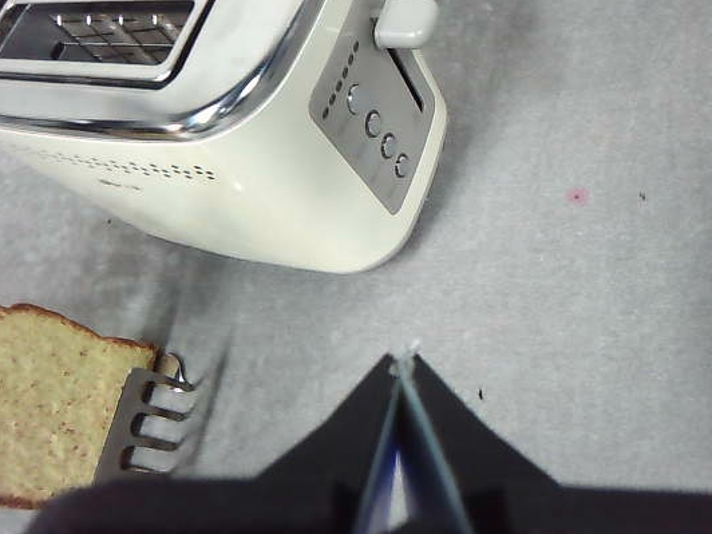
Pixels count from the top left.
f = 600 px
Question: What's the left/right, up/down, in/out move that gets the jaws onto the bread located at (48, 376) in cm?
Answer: Left by 22.2 cm, down by 13.6 cm and forward by 20.3 cm

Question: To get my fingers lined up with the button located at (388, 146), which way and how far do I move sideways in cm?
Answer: Left by 1.2 cm

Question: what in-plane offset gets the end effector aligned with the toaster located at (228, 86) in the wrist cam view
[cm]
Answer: Left by 7.3 cm and up by 4.5 cm

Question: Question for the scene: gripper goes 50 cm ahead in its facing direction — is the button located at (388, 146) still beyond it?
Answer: No

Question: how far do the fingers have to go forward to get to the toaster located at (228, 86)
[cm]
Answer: 13.4 cm

